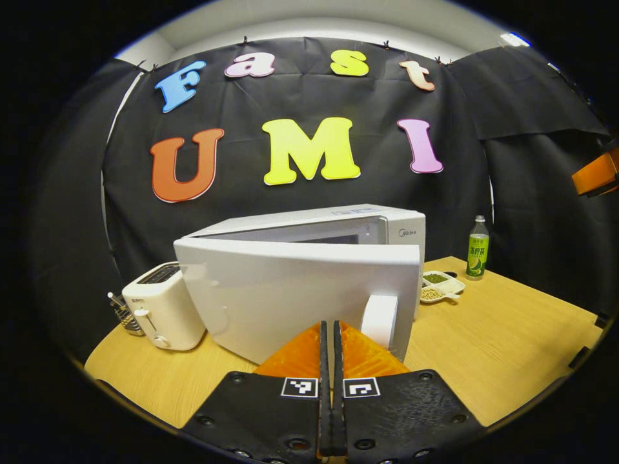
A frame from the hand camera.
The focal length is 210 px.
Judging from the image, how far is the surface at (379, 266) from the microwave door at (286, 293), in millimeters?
Estimated: 82 millimeters.

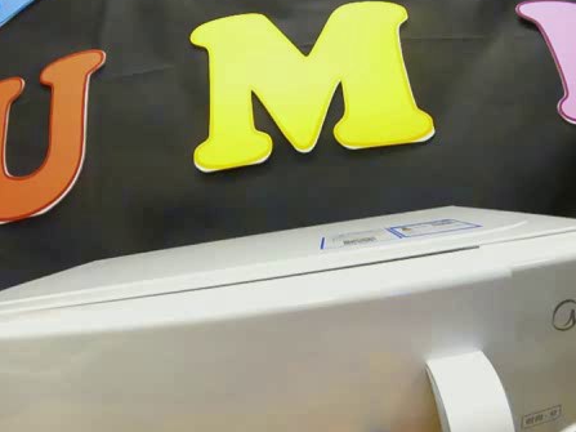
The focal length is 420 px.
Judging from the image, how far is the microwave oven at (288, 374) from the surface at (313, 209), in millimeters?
Estimated: 447 millimeters.

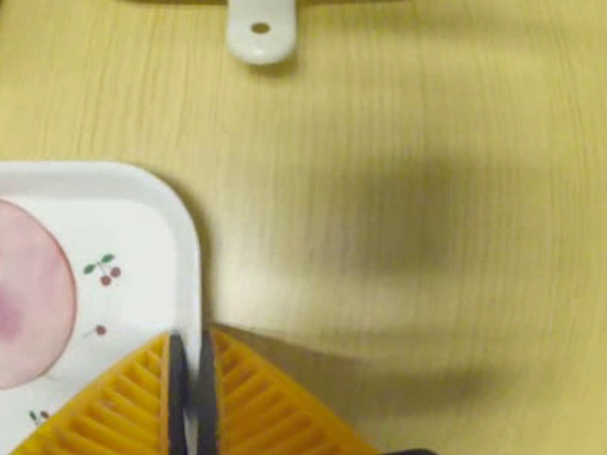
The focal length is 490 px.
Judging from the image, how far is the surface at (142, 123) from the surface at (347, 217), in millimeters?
Estimated: 78 millimeters.

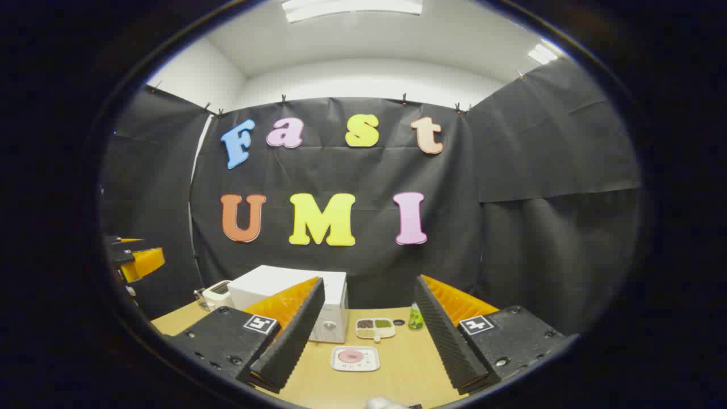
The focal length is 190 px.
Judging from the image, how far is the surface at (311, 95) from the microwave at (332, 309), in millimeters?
Estimated: 1427 millimeters.

